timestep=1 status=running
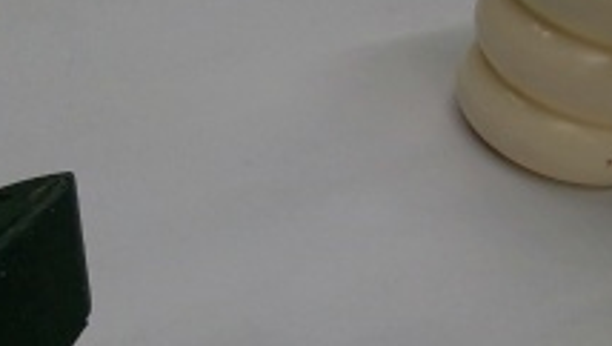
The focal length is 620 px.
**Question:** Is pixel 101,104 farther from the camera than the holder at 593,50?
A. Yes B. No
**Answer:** A. Yes

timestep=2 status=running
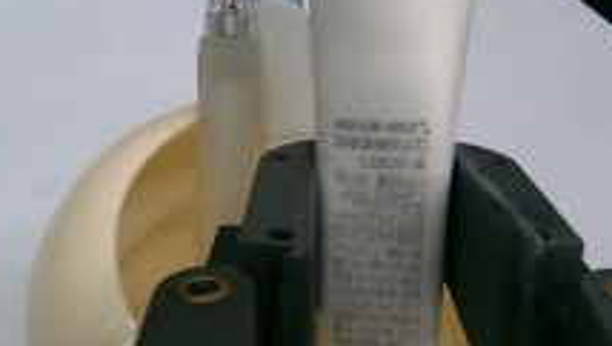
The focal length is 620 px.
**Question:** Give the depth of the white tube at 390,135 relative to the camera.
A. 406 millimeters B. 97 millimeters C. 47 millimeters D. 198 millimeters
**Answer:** B. 97 millimeters

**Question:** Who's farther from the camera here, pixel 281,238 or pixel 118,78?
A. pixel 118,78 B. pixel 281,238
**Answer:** A. pixel 118,78

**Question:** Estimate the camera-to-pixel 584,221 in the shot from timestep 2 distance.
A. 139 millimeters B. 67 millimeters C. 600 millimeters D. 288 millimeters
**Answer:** D. 288 millimeters

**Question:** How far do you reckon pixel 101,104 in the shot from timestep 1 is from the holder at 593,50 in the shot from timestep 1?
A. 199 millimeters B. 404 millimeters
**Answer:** A. 199 millimeters

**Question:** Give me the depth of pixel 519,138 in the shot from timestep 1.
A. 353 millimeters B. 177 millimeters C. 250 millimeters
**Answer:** C. 250 millimeters

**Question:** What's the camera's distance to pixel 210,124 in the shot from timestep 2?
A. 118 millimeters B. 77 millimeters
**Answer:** A. 118 millimeters

